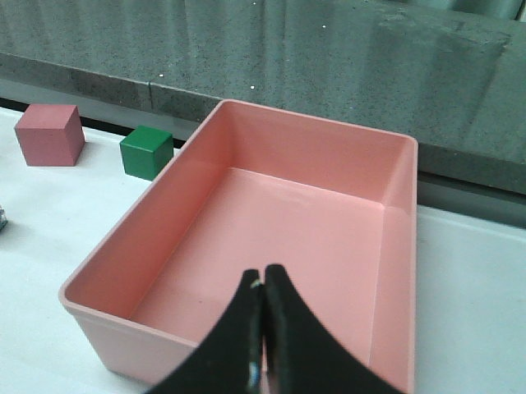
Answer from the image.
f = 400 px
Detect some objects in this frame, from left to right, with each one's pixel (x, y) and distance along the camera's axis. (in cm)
1. red cube: [48, 135]; 51.3 cm
2. green cube: [145, 151]; 50.6 cm
3. pink plastic bin: [331, 203]; 52.0 cm

